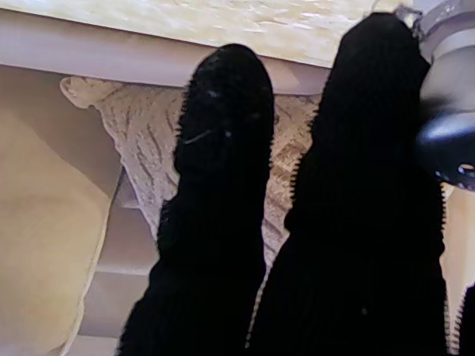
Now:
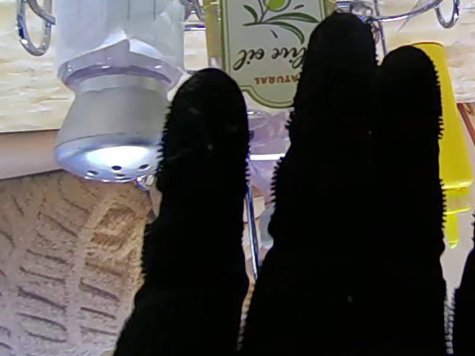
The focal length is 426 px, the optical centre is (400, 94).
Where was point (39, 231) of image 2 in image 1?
hidden
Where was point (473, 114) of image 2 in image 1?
out of view
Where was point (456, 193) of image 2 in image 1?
out of view
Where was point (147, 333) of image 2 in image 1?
on the gripper
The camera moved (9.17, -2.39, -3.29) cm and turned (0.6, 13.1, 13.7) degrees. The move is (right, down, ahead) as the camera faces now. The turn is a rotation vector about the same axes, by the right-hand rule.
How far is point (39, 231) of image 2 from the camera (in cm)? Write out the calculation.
Match in image 1: hidden, so can't triangulate
Depth by eye ≈ 35.0 cm
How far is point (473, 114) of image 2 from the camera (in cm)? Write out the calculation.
Match in image 1: out of view, so can't triangulate
Depth by eye ≈ 59.4 cm
